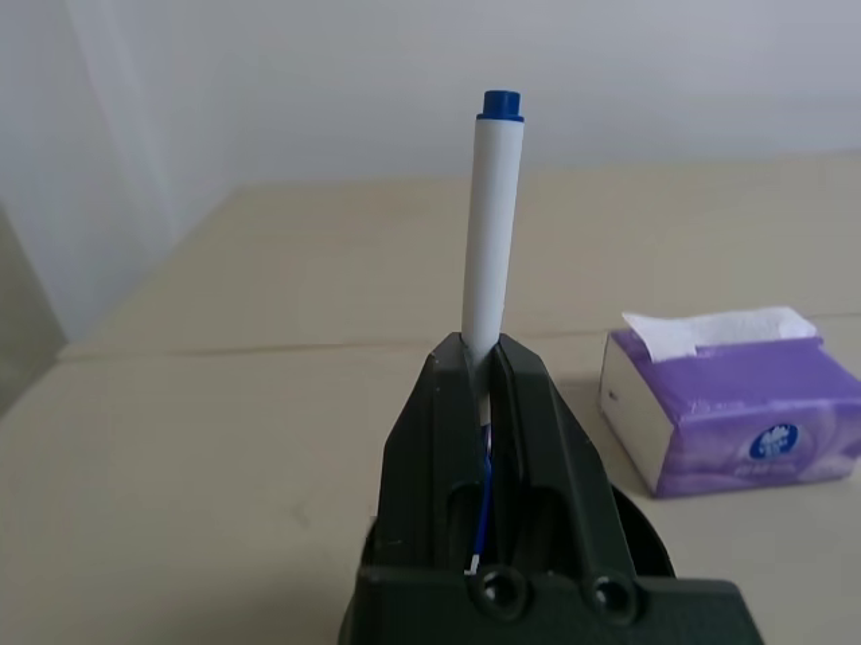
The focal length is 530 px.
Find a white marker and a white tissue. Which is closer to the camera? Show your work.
White marker: at (494, 157), depth ≈ 10.6 cm
White tissue: at (667, 336), depth ≈ 31.3 cm
Depths: 10.6 < 31.3
Closer to the camera: white marker
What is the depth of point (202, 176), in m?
1.03
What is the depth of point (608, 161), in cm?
100.7
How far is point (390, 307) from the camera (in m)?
0.51
